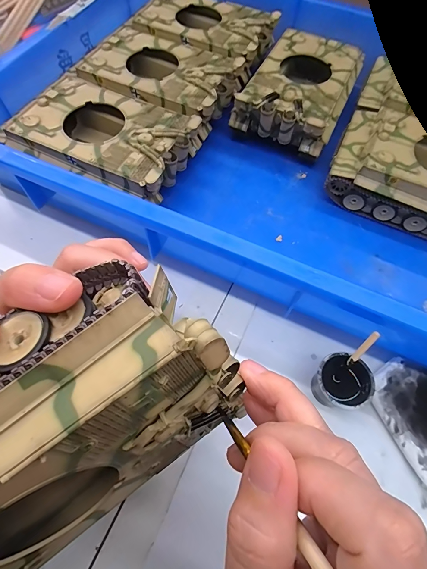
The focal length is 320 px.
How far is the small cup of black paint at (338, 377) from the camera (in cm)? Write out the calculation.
Endpoints: (310, 381), (374, 381)
True size ≈ 4.6 cm
Apparent size = 374 - 310 = 64 px
Depth = focal length × true size / apparent size = 320 × 4.6 / 64 = 23.0 cm
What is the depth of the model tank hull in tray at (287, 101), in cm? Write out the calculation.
Endpoints: (320, 36), (279, 143)
True size ≈ 12.8 cm
Apparent size = √((320 - 279)² + (143 - 36)²) = 115 px
Depth = focal length × true size / apparent size = 320 × 12.8 / 115 = 35.6 cm
